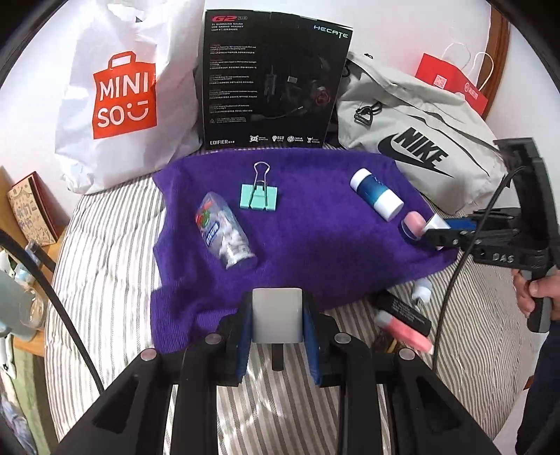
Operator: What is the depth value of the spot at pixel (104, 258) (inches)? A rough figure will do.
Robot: Roughly 7 inches
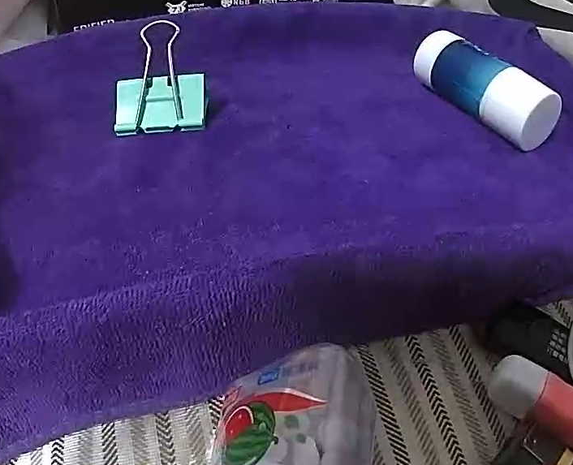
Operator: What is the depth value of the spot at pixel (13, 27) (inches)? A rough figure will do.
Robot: Roughly 11 inches
